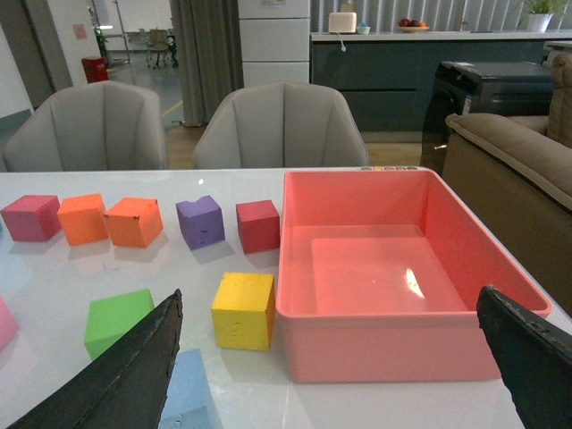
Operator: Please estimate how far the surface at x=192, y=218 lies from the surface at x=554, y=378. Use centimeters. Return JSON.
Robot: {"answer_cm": 52.1}
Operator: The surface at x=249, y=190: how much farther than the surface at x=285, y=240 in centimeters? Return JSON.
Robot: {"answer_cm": 34.7}
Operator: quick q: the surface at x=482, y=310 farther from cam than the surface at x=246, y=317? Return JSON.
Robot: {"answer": false}
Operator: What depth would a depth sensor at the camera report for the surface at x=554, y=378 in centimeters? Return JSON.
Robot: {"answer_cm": 7.3}
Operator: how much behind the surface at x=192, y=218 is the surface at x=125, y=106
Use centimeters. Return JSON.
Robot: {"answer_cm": 47.5}
